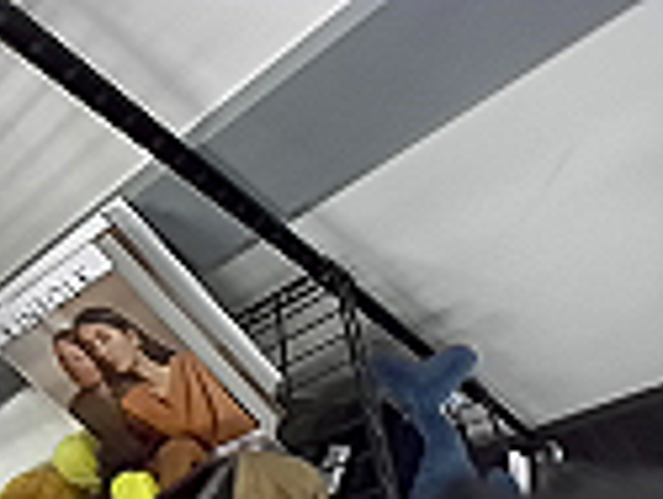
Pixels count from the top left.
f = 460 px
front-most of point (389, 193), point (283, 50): point (283, 50)
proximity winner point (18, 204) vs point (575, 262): point (18, 204)
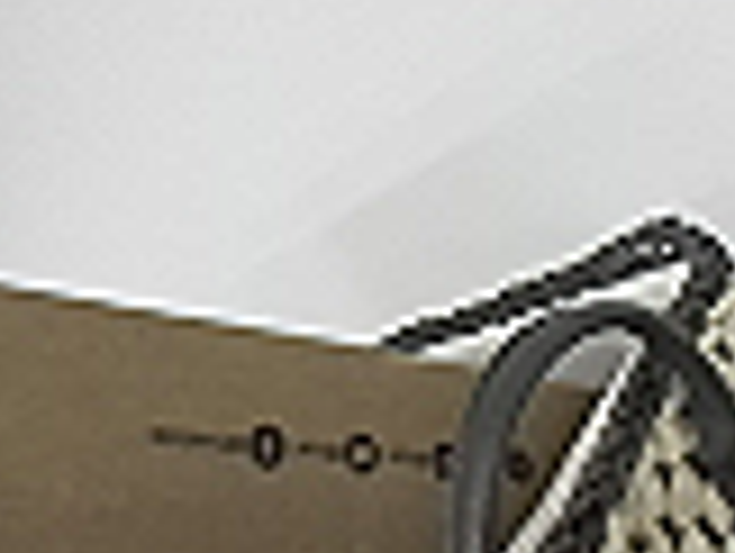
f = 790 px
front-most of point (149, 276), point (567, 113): point (567, 113)
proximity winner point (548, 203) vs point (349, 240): point (548, 203)
